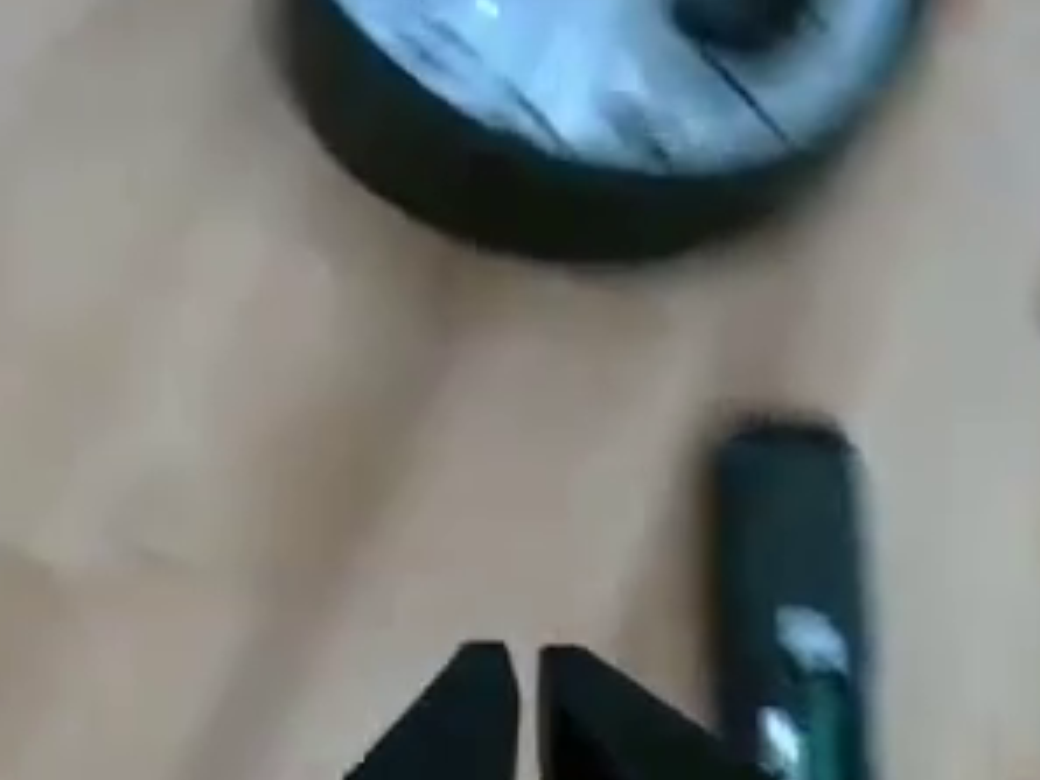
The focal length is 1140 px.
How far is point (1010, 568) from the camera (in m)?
0.352
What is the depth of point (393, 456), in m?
0.349
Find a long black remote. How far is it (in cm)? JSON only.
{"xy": [789, 631], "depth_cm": 30.5}
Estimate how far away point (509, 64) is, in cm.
34.2
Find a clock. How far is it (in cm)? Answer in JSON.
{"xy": [597, 43], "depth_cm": 34.9}
